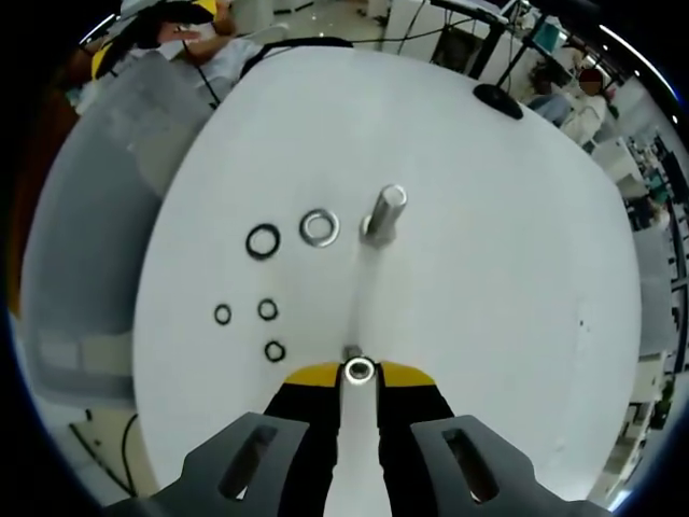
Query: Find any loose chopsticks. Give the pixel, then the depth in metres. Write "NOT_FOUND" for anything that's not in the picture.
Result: NOT_FOUND
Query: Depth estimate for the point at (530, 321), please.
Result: 0.193 metres
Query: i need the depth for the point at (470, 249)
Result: 0.206 metres
